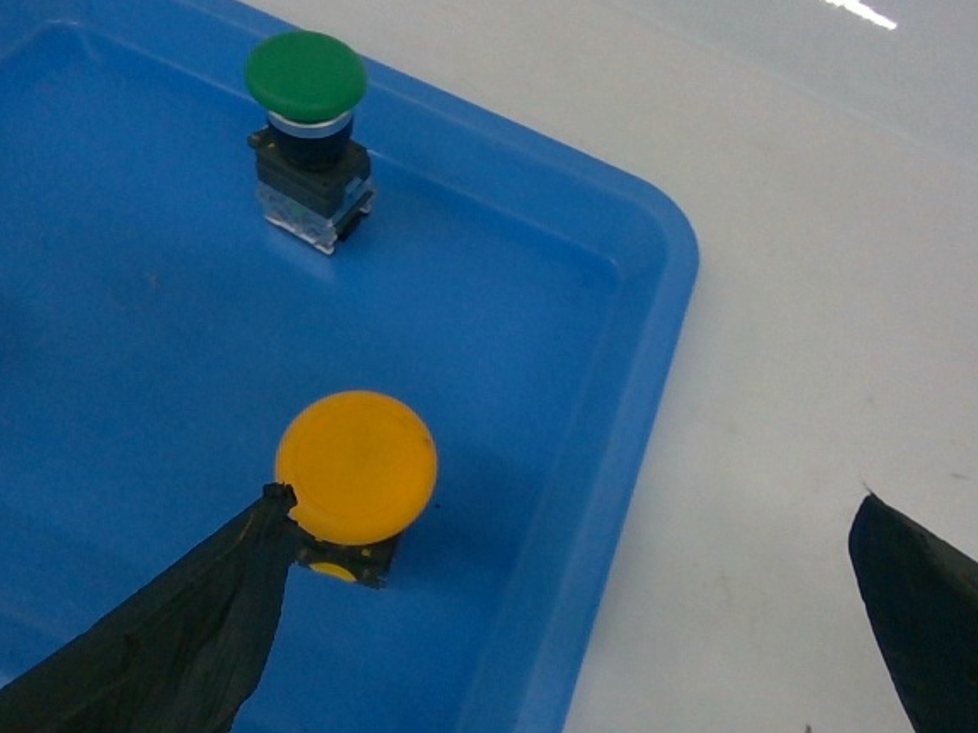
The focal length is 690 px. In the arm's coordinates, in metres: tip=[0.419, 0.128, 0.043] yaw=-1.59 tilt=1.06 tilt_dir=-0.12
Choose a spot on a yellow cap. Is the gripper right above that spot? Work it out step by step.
Yellow cap: at (356, 459)
Where the gripper would land: (461, 647)
Gap right in the picture ≈ -0.036 m
Gap up in the picture ≈ 0.030 m
Picture right, in the arm's axes = (cos(yaw), sin(yaw)) = (cos(-1.59), sin(-1.59)) = (-0.019, -1.000)
Picture up, in the arm's axes = (-sin(yaw), cos(yaw)) = (1.000, -0.019)
Move = gap right × picture right + gap up × picture up = -0.036 × (-0.019, -1.000) + 0.030 × (1.000, -0.019) = (0.031, 0.035) m
Target = tip + move = (0.419, 0.128) + (0.031, 0.035) = (0.450, 0.163) m
Distance to move = √(0.031² + 0.035²) = 0.047 m
Lined up (within 0.02 m)? 0.047 ≥ 0.02, so no
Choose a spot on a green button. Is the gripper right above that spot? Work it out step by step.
Green button: at (304, 75)
Where the gripper would land: (461, 647)
Gap right in the picture ≈ -0.068 m
Gap up in the picture ≈ 0.154 m
Picture right, in the arm's axes = (cos(yaw), sin(yaw)) = (cos(-1.59), sin(-1.59)) = (-0.019, -1.000)
Picture up, in the arm's axes = (-sin(yaw), cos(yaw)) = (1.000, -0.019)
Move = gap right × picture right + gap up × picture up = -0.068 × (-0.019, -1.000) + 0.154 × (1.000, -0.019) = (0.155, 0.065) m
Target = tip + move = (0.419, 0.128) + (0.155, 0.065) = (0.574, 0.193) m
Distance to move = √(0.155² + 0.065²) = 0.168 m
Lined up (within 0.02 m)? 0.168 ≥ 0.02, so no
